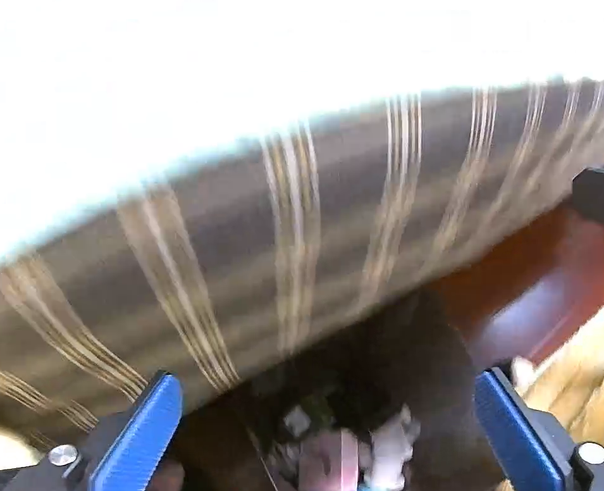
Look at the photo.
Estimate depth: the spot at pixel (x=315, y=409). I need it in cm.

roughly 41.6 centimetres

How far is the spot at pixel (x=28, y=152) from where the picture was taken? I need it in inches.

roughly 2.7 inches

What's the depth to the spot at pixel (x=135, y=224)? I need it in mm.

roughly 89 millimetres

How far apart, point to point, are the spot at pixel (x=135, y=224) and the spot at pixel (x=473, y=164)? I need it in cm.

roughly 12.8 centimetres

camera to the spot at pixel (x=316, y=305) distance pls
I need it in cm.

roughly 17.2 centimetres

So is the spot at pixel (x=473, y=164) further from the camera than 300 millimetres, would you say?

no

